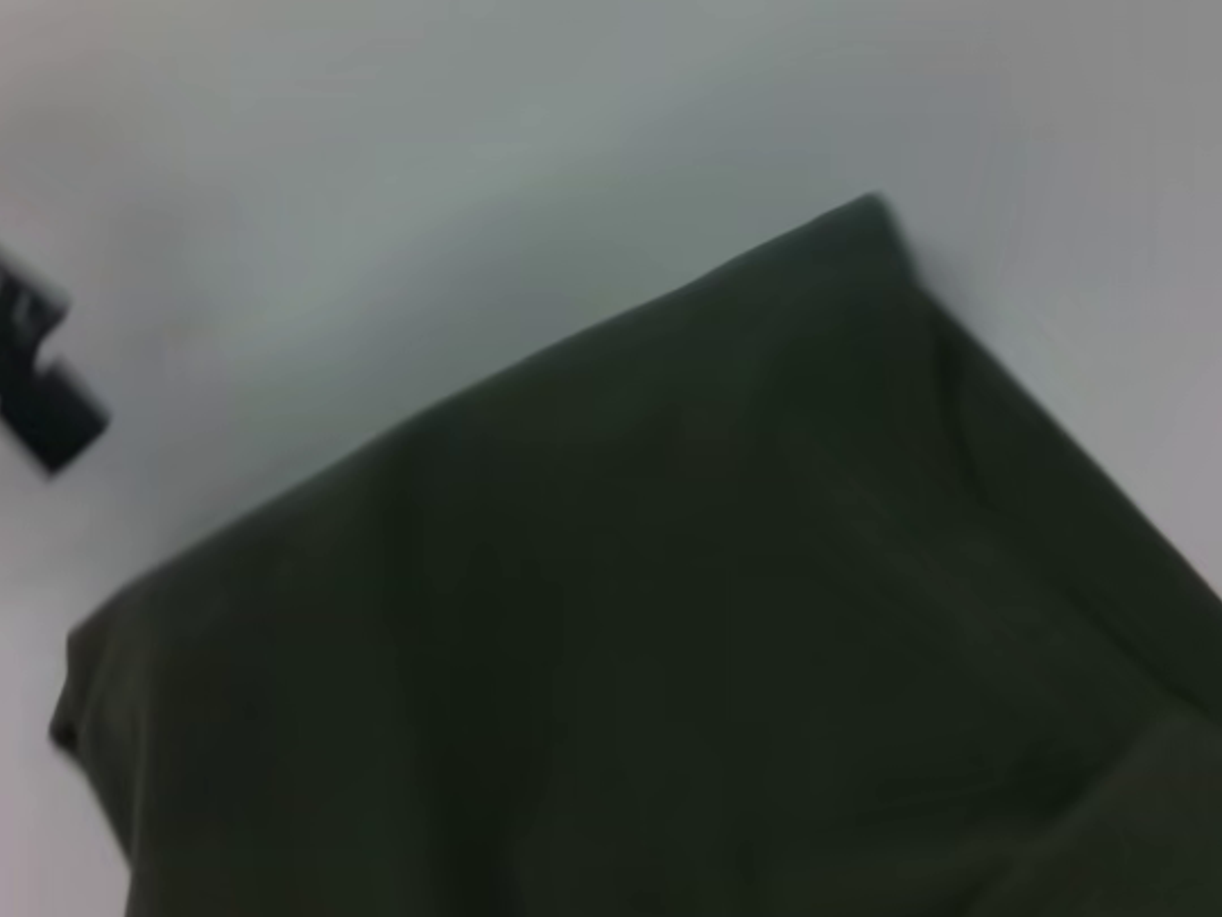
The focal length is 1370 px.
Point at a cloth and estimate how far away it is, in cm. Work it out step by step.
Position in the image: (702, 644)
Edge pixels: (157, 569), (1191, 569)
Size in pixels = 1191 - 157 = 1034 px
True size ≈ 24.6 cm
Distance = focal length * true size / size in pixels = 1370 * 24.6 / 1034 = 32.6 cm
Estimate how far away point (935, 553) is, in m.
0.323
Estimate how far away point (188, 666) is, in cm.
30.9
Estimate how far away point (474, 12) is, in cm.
44.8
